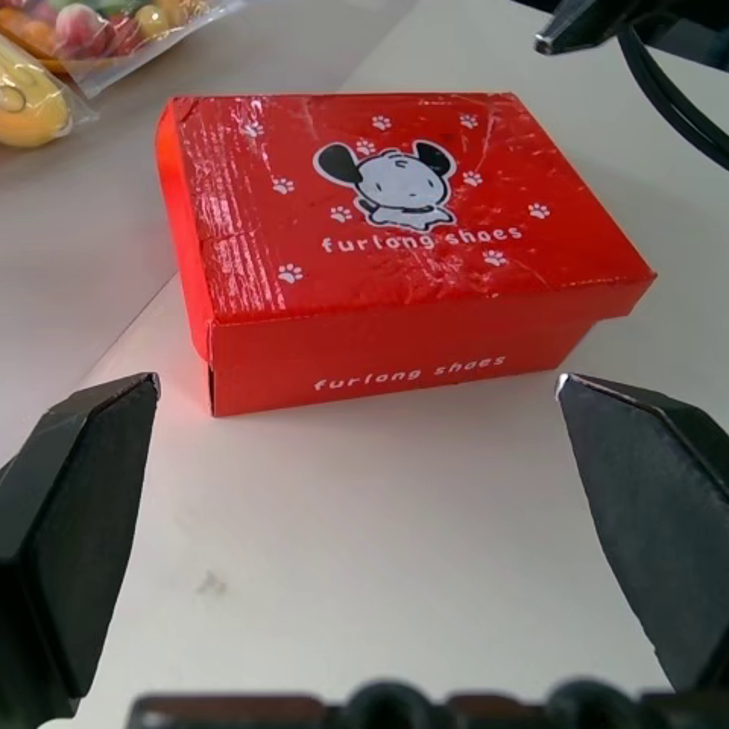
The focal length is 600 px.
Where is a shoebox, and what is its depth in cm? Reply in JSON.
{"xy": [377, 243], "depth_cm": 24.7}
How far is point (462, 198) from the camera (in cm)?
27.1
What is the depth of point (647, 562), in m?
0.078
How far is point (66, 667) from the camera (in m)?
0.068
